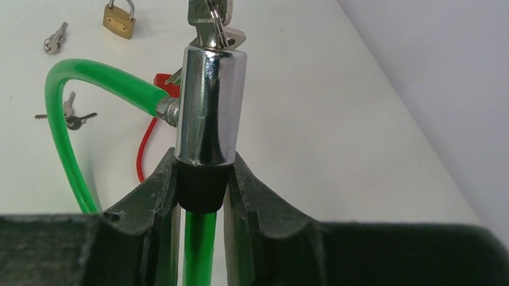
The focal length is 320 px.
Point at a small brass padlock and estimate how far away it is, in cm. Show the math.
Position in the image: (119, 21)
Edges: (104, 11), (133, 17)
Size in the image = sqrt((133 - 104)^2 + (17 - 11)^2) = 30 px
Physical size ≈ 3.4 cm
Distance = focal length * physical size / size in the image = 320 * 3.4 / 30 = 36.3 cm
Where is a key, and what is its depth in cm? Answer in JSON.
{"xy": [56, 38], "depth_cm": 35.2}
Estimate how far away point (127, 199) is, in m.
0.087
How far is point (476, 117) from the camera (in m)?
0.474
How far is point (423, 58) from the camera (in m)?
0.518
